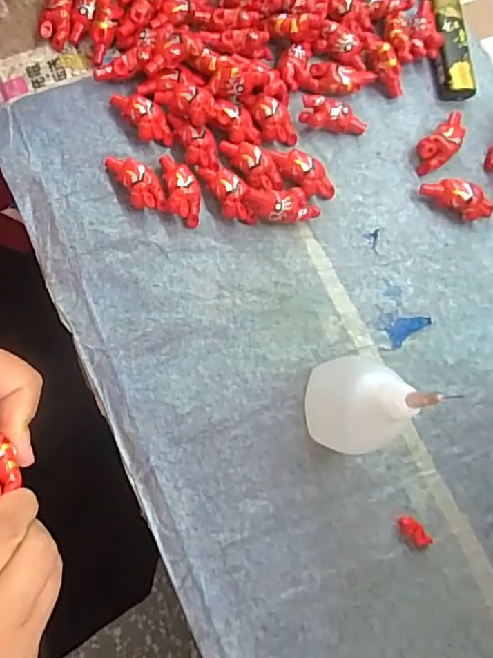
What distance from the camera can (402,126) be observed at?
0.342 metres

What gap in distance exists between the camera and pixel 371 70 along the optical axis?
333 mm

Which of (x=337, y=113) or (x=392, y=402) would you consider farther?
(x=337, y=113)

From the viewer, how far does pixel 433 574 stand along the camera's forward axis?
304mm

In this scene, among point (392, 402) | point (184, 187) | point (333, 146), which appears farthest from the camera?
point (333, 146)

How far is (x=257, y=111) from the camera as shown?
314 millimetres

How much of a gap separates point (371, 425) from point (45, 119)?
0.794 ft

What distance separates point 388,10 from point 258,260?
177 mm

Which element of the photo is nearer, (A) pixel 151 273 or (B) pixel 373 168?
(A) pixel 151 273

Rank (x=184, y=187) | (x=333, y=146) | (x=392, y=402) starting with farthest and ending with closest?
(x=333, y=146) > (x=184, y=187) > (x=392, y=402)

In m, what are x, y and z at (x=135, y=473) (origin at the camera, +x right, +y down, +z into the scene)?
(-0.063, 0.074, 0.287)

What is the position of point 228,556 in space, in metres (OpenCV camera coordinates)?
(-0.014, 0.111, 0.285)

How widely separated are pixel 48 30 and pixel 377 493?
1.054 feet

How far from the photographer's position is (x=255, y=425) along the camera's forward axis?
296mm

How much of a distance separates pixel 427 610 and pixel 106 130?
1.007 feet

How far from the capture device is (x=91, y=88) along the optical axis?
0.307 meters

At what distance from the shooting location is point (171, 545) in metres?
0.283

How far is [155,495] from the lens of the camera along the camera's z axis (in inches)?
11.21

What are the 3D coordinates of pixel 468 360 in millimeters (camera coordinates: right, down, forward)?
(115, 14, 326)

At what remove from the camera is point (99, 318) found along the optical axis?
0.949 feet

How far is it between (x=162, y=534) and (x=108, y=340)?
0.339 feet

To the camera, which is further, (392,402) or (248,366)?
(248,366)

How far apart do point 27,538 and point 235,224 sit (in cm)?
19.2
